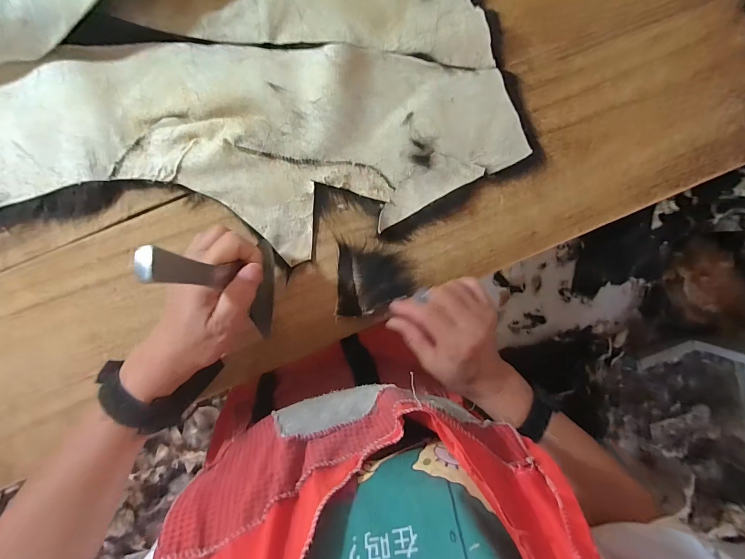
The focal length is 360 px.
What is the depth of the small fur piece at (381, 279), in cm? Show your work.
Opposite edges: (337, 285), (416, 285)
Real span ≈ 8.6 cm
Span in the image = 416 - 337 = 79 px
Depth = focal length × real span / span in the image = 360 × 8.6 / 79 = 39.2 cm
